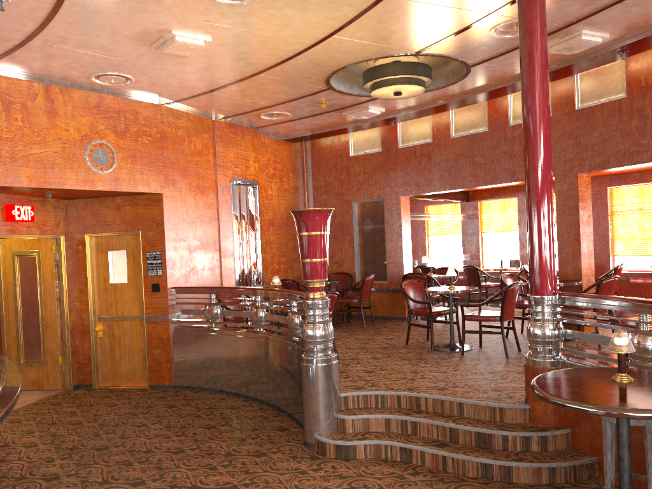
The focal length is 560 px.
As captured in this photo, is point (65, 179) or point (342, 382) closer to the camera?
point (342, 382)

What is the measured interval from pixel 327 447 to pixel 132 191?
154 inches

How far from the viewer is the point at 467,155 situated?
330 inches

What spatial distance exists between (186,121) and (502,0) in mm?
4411

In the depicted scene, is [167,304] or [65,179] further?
[167,304]

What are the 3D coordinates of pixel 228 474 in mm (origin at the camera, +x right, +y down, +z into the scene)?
(-748, 1697, 4322)

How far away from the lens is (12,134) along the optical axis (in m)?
5.69

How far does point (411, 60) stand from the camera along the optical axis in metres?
6.48

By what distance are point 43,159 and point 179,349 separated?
2703 mm

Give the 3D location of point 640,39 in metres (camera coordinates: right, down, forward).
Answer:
(3.04, -2.06, 5.47)

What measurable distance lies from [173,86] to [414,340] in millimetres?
4336

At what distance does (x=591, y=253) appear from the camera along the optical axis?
716 cm

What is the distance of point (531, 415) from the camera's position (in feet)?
14.3

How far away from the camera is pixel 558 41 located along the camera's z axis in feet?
18.1

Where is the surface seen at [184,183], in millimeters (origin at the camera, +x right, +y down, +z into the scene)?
(-1856, -908, 7397)

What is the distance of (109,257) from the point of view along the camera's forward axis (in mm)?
7307

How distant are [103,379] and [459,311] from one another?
6.05 metres

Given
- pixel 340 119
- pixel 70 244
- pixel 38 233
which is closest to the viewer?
pixel 38 233

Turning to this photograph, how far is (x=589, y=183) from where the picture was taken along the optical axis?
7.17 metres

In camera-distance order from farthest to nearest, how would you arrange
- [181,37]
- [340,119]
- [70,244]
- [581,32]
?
1. [340,119]
2. [70,244]
3. [581,32]
4. [181,37]

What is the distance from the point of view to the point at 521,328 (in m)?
7.56

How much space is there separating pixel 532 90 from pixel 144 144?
455 centimetres

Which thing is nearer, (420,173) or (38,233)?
(38,233)
